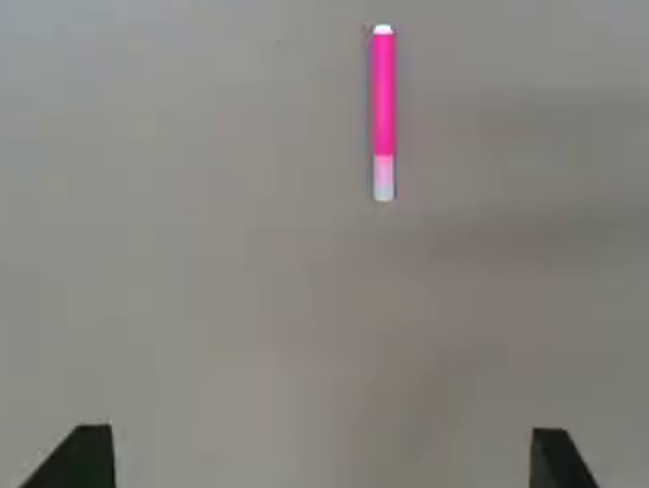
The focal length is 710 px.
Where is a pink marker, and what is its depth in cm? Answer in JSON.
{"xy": [384, 88], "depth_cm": 53.5}
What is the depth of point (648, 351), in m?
0.604
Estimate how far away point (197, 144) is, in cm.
55.1
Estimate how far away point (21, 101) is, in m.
0.540
